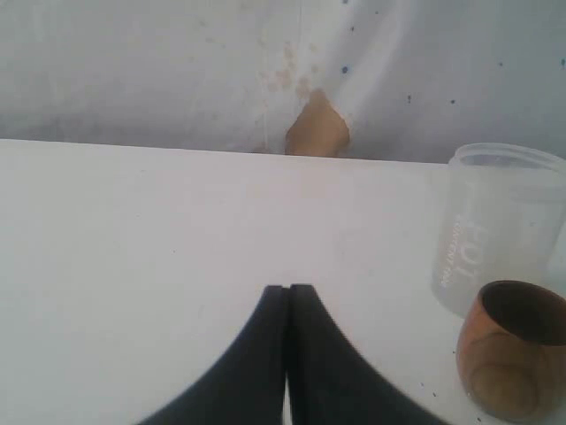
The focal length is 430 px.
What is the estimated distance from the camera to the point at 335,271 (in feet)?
1.497

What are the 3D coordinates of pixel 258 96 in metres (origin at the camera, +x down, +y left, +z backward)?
(-0.167, 0.040, -0.750)

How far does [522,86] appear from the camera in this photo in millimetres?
712

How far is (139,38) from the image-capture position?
712 mm

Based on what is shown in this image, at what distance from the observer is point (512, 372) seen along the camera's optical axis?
281 millimetres

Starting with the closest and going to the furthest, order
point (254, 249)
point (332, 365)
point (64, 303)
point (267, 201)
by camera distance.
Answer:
point (332, 365) < point (64, 303) < point (254, 249) < point (267, 201)

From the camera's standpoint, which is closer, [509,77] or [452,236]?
[452,236]

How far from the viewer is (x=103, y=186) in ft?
2.013

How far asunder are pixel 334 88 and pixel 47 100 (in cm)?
49.9

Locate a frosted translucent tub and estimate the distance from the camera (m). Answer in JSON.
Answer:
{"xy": [495, 231], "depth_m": 0.352}

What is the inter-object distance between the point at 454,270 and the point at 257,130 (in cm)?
47.5

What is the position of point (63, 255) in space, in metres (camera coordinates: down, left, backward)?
(0.065, 0.230, -0.462)

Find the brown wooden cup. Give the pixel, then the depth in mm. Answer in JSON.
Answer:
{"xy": [513, 354], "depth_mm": 278}

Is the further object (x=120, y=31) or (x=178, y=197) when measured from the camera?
(x=120, y=31)

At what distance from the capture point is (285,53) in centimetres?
71.4

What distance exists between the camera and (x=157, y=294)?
41.3cm

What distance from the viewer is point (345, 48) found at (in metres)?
0.706

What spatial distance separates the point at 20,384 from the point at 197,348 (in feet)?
0.419

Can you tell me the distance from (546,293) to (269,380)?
307mm
